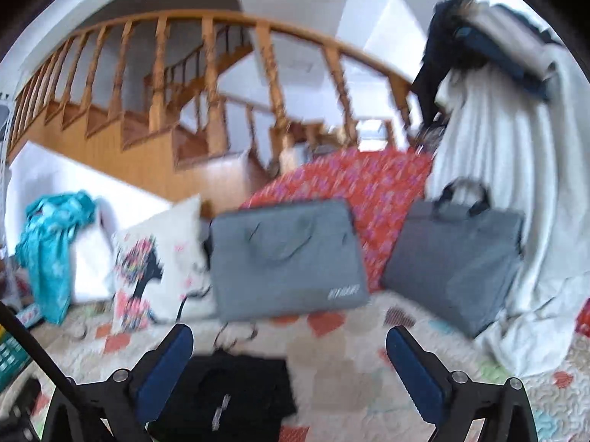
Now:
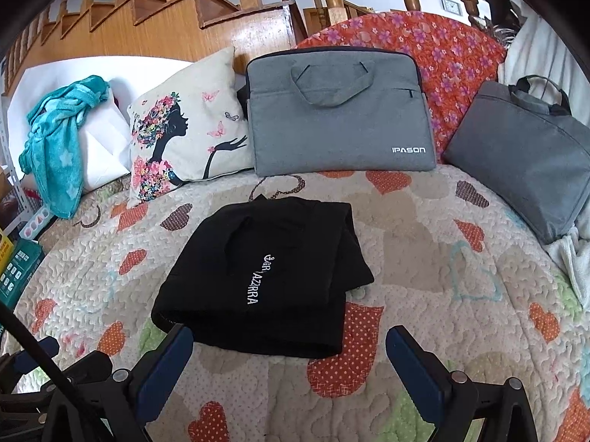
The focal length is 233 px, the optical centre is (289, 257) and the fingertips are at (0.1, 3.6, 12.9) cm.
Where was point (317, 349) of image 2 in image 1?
out of view
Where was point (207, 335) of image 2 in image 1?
out of view
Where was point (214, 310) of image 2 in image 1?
[193, 429]
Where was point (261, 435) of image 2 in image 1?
out of view
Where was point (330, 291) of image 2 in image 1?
[269, 412]
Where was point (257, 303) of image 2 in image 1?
[220, 426]
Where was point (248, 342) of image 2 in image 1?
out of view
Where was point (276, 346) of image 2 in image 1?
out of view
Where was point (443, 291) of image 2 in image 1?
[360, 409]
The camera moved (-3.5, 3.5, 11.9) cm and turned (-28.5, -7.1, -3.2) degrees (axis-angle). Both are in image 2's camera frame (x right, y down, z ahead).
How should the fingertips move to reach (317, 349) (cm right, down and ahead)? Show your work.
Match in image 1: out of view, so can't triangulate
Depth by eye ≈ 17.8 cm
Right of the camera ≈ 2.3 cm
Down from the camera ≈ 7.4 cm
Offset = (right, down, depth) − fingertips = (2.3, 7.4, 17.8) − (0.1, 3.6, 12.9) = (2.2, 3.8, 4.9) cm
Between the fingers? no
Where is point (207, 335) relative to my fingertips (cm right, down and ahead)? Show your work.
Match in image 1: out of view, so can't triangulate
Depth by eye ≈ 20.1 cm
Right of the camera ≈ -7.7 cm
Down from the camera ≈ 7.4 cm
Offset = (right, down, depth) − fingertips = (-7.7, 7.4, 20.1) − (0.1, 3.6, 12.9) = (-7.8, 3.8, 7.2) cm
Between the fingers? no
